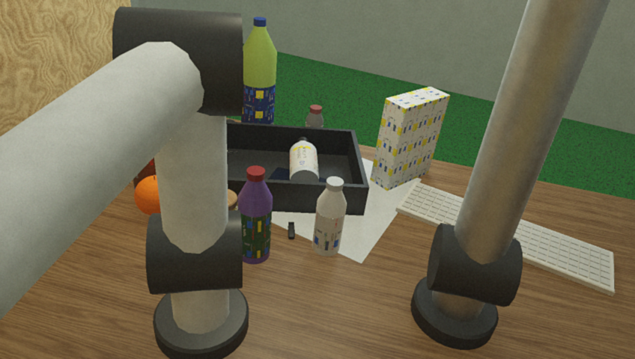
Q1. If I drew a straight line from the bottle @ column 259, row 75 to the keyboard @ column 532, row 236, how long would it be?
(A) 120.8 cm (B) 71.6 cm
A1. B

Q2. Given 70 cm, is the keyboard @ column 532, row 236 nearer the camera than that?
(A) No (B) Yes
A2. A

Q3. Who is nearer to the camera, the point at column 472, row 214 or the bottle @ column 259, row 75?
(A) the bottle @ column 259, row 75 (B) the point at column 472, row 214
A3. B

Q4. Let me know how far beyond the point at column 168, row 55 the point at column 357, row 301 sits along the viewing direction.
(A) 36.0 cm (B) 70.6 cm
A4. A

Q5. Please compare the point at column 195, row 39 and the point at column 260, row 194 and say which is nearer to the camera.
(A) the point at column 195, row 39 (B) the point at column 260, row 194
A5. A

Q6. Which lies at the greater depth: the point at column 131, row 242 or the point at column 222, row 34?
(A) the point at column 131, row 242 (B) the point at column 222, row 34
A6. A

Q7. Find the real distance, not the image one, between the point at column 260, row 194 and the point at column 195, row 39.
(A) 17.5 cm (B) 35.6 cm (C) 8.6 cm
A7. B

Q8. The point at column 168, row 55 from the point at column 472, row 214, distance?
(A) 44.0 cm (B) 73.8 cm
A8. A

